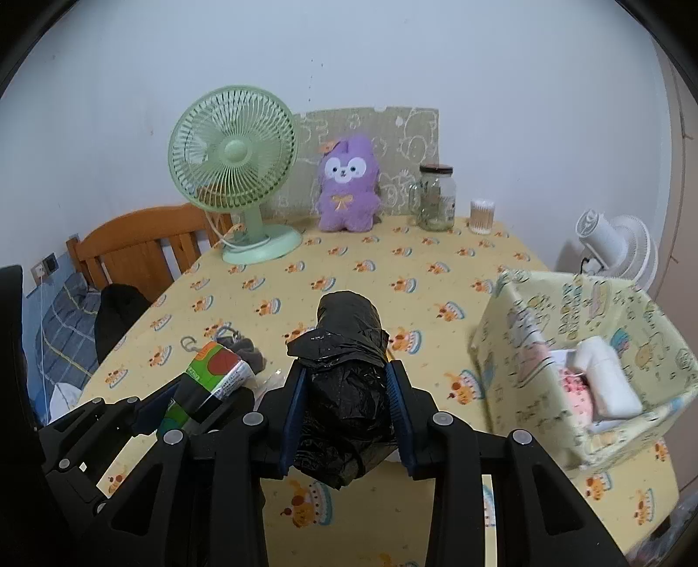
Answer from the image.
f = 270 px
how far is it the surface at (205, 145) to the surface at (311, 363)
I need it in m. Estimated: 0.394m.
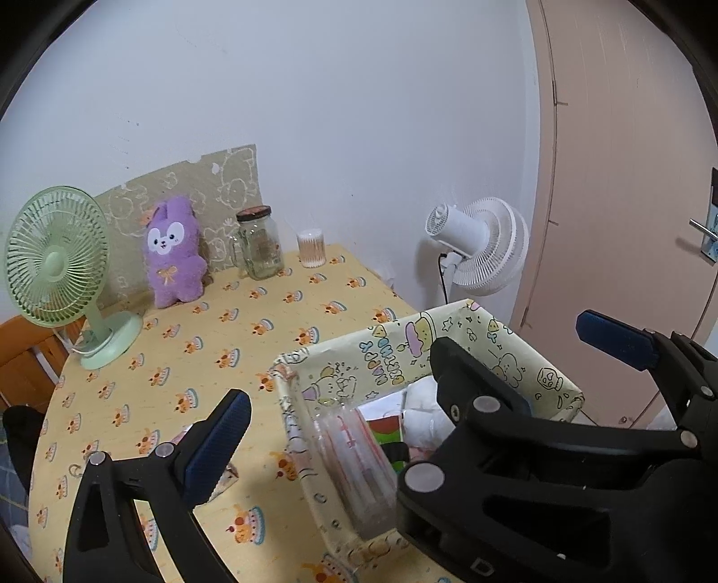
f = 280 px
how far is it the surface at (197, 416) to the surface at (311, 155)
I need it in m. Estimated: 0.579m.
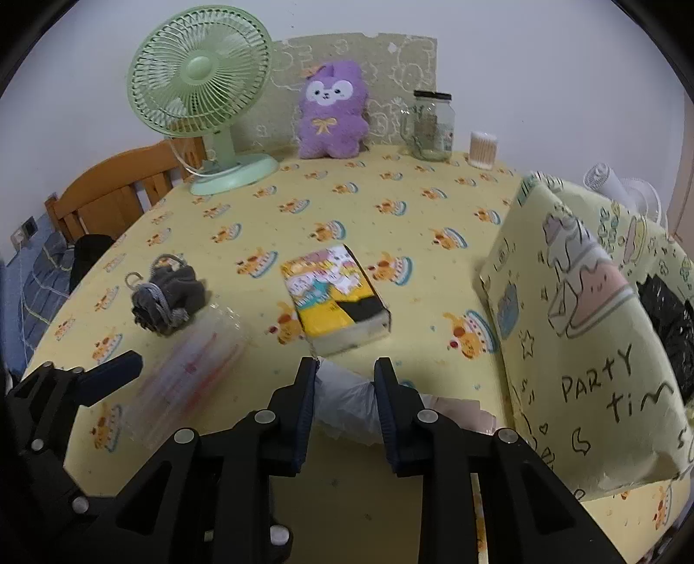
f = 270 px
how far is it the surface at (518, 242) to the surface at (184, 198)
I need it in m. Estimated: 0.487m.
